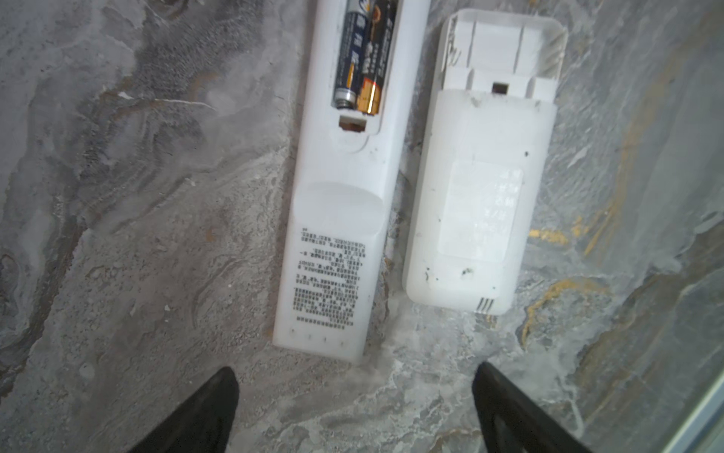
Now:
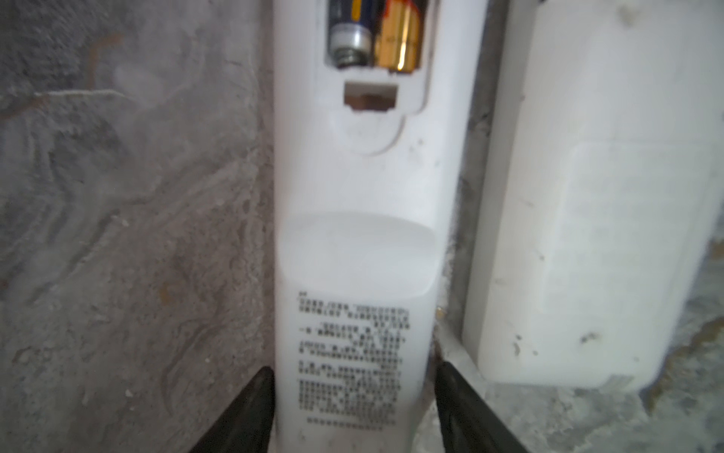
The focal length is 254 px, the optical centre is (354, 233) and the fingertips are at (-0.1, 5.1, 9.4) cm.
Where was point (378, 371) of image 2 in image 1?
[344, 284]
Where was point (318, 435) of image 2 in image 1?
[302, 329]
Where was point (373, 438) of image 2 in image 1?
[338, 334]
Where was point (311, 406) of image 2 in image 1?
[301, 308]
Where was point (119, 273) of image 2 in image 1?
[181, 217]
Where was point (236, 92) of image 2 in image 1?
[278, 113]
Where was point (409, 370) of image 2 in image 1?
[363, 286]
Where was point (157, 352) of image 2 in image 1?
[195, 276]
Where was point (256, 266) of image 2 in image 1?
[274, 221]
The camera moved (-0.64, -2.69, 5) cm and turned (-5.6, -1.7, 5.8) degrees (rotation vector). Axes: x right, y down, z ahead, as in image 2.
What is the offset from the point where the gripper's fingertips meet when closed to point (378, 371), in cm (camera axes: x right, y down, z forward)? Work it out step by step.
In image 1: (344, 284)
Lens distortion: small
Without the rotation = (344, 284) rotated by (5.6, 1.7, -5.8) degrees = (356, 259)
Shift in y = 259 - 371 = -112 px
Pixels from centre = 259 - 233 = 26 px
Depth = (focal length * move down - pixels from centre * move ahead) / shift = (254 * (-2.69) - 26 * 5) / (-112) = (-683.26 - 130) / (-112) = -813.26 / (-112) = 7.3 cm
Right of the camera ~ 0.7 cm
Down from the camera ~ 3.7 cm
From the fingertips = (right, down, depth) - fingertips = (0.7, 3.7, 7.3) - (-0.1, 5.1, 9.4) = (0.8, -1.4, -2.1) cm
Would closing now pinch that exact spot? no
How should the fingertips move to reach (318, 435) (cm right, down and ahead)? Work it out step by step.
In image 1: (302, 329)
Lens distortion: small
Without the rotation = (302, 329) rotated by (5.6, 1.7, -5.8) degrees = (320, 305)
Shift in y = 305 - 435 = -130 px
Pixels from centre = 305 - 233 = 72 px
Depth = (focal length * move down - pixels from centre * move ahead) / shift = (254 * (-2.69) - 72 * 5) / (-130) = (-683.26 - 360) / (-130) = -1043.26 / (-130) = 8.0 cm
Right of the camera ~ -1.1 cm
Down from the camera ~ 5.9 cm
From the fingertips = (right, down, depth) - fingertips = (-1.1, 5.9, 8.0) - (-0.1, 5.1, 9.4) = (-1.0, 0.8, -1.4) cm
Would closing now pinch that exact spot? yes
